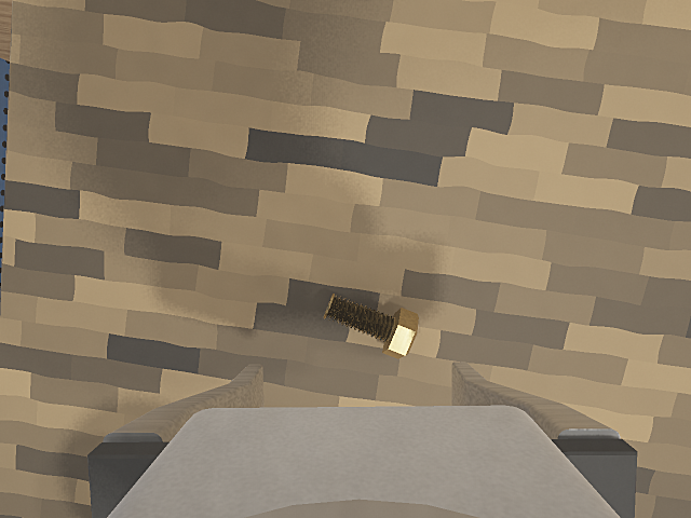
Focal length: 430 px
(1) In this photo, does the surface at (84, 12) lie less than 30 centimeters from the point the shot was taken from?
1. No 2. Yes
Solution: 2. Yes
(2) Give me the range from the camera to the surface at (29, 85).
1. 36.3 centimeters 2. 18.4 centimeters 3. 51.0 centimeters 4. 25.8 centimeters
Solution: 2. 18.4 centimeters
(3) Looking at this photo, what's the depth of the surface at (85, 249)?
1. 115.9 centimeters 2. 35.0 centimeters 3. 63.7 centimeters 4. 19.2 centimeters
Solution: 4. 19.2 centimeters
(4) Between the surface at (29, 85) and the bolt at pixel (377, 324), what's the distance?
1. 29.3 centimeters 2. 18.1 centimeters
Solution: 2. 18.1 centimeters
(5) distance camera the surface at (533, 261)
1. 35.6 centimeters 2. 18.6 centimeters 3. 9.8 centimeters
Solution: 2. 18.6 centimeters
(6) Estimate how far from the lens the bolt at pixel (377, 324) is.
1. 12.1 centimeters 2. 17.7 centimeters 3. 8.2 centimeters 4. 26.0 centimeters
Solution: 2. 17.7 centimeters
